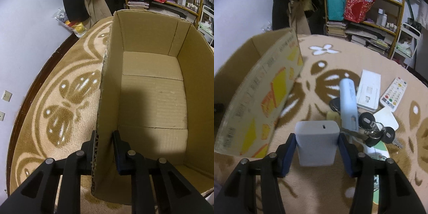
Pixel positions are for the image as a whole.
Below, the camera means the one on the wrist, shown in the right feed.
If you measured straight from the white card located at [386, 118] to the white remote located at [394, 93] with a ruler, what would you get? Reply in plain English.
The vector from the white card located at [386, 118] to the white remote located at [394, 93] has a length of 0.080 m.

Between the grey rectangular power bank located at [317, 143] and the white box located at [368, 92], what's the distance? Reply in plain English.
The grey rectangular power bank located at [317, 143] and the white box located at [368, 92] sit about 0.156 m from each other.

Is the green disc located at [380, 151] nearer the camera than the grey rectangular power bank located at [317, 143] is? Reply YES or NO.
NO

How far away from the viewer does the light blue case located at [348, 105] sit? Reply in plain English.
The distance between the lens and the light blue case located at [348, 105] is 0.174 m.

